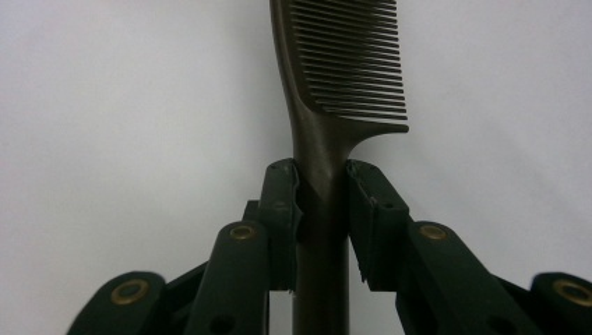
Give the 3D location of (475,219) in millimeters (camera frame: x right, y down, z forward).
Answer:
(85, 25, 142)

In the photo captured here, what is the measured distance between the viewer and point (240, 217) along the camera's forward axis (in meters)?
0.132

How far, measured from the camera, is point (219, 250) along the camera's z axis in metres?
0.062

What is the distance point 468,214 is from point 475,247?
0.016 meters

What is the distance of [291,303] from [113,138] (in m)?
0.101

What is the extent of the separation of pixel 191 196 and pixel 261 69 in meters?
0.065

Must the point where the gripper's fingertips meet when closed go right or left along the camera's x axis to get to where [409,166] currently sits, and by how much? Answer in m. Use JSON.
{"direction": "right", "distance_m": 0.044}

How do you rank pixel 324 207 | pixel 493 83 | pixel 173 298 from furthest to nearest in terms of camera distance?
pixel 493 83, pixel 324 207, pixel 173 298

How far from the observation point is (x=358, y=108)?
8.7cm

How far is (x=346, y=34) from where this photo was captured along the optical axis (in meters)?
0.090

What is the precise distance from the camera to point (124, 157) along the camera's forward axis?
0.129 meters

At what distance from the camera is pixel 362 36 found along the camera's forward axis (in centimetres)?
9.1

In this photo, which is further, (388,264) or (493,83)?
(493,83)

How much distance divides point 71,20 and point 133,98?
0.044m

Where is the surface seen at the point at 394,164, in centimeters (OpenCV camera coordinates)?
(4.6, -0.1, 14.1)

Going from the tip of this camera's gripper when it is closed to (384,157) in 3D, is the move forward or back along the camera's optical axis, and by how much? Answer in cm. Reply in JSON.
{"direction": "forward", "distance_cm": 2.8}

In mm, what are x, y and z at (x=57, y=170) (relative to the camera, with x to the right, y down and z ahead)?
(-99, 2, 126)

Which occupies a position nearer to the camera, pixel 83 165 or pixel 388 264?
pixel 388 264

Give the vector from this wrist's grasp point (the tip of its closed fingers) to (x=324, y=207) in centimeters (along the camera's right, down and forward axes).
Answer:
(-0.1, 0.5, -2.7)

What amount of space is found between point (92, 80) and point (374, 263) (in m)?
0.136

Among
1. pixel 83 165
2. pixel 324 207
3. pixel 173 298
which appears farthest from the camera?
pixel 83 165

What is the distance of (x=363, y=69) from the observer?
3.55 inches

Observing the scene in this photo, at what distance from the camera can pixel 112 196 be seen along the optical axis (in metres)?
0.127

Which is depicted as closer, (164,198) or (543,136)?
(164,198)

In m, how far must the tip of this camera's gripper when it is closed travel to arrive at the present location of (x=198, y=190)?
0.054

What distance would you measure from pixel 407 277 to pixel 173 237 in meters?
0.097

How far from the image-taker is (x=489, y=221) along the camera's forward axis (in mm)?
143
